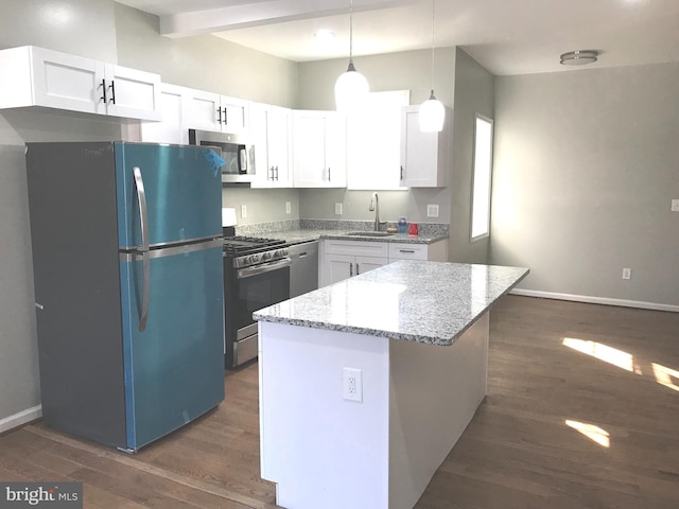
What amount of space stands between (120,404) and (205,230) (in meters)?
1.04

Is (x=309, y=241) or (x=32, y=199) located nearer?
(x=32, y=199)

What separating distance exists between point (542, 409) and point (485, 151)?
3.76 meters

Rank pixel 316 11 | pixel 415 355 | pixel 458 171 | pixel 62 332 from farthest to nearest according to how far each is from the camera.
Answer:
pixel 458 171 → pixel 316 11 → pixel 62 332 → pixel 415 355

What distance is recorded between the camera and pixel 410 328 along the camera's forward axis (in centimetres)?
194

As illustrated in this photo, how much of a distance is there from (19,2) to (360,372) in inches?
109

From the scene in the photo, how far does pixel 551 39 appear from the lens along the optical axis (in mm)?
4746

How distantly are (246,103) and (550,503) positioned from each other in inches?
144

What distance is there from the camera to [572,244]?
20.6ft

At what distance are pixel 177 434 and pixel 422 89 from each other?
3.70 m

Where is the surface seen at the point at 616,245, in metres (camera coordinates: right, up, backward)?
(3.08, 0.10, -6.07)

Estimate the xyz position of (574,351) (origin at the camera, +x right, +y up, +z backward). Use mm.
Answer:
(1943, -803, -4523)

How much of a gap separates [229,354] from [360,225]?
2.14m

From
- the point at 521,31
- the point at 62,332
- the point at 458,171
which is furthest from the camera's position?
the point at 458,171

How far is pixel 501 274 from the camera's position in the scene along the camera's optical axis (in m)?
3.07

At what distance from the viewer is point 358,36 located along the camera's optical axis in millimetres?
4641

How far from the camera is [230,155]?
435cm

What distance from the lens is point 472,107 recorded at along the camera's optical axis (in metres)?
5.61

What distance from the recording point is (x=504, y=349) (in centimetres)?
459

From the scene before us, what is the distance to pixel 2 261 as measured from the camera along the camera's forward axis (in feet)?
9.97

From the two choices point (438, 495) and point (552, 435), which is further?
point (552, 435)

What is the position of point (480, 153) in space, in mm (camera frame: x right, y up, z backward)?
(1616, 1165, -6289)
